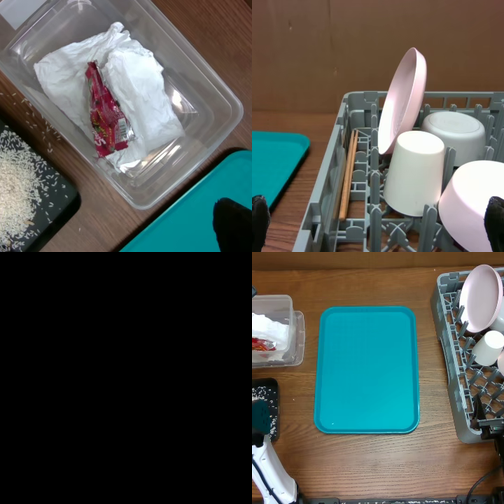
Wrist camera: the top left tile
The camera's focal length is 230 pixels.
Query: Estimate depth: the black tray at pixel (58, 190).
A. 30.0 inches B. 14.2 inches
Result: B
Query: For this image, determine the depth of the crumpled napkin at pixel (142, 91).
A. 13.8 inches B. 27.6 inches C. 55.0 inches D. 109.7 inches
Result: A
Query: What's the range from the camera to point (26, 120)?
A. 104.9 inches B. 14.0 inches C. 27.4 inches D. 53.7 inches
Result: B
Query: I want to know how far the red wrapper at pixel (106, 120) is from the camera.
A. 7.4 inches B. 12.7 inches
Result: B
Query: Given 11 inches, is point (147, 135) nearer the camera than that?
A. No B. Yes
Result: A
